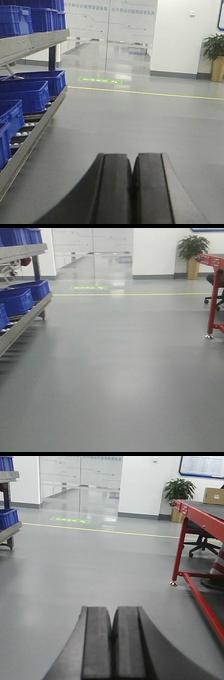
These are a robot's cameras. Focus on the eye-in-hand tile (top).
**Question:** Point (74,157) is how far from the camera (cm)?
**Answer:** 212.0 cm

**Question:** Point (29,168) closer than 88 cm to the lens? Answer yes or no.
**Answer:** No

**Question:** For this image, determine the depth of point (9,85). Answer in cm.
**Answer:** 218.9 cm

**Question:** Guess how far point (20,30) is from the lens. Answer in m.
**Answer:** 1.506 m

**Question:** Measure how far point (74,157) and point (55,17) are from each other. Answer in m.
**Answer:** 1.085 m

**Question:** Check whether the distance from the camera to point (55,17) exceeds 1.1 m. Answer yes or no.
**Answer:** Yes

